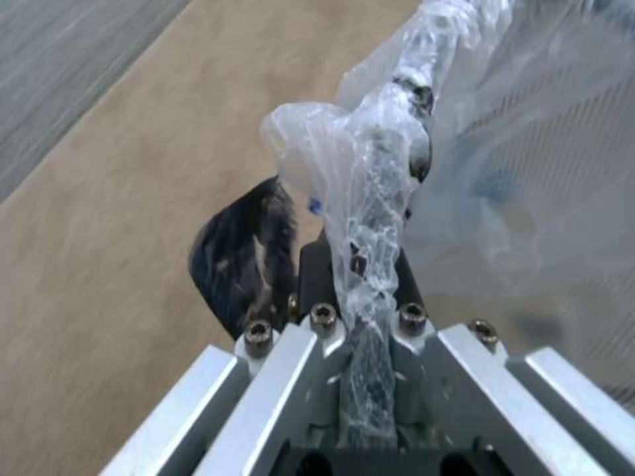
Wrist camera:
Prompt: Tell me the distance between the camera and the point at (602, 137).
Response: 17.1 centimeters.

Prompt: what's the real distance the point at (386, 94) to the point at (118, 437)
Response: 40.4 centimeters.

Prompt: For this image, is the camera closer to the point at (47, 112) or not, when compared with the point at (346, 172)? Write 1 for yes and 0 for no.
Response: 0

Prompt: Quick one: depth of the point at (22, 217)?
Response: 44.4 centimeters.

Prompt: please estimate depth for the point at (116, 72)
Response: 58.7 centimeters.

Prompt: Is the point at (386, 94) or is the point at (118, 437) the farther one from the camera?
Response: The point at (118, 437).

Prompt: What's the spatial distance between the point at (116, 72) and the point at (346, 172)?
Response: 64.5 centimeters.

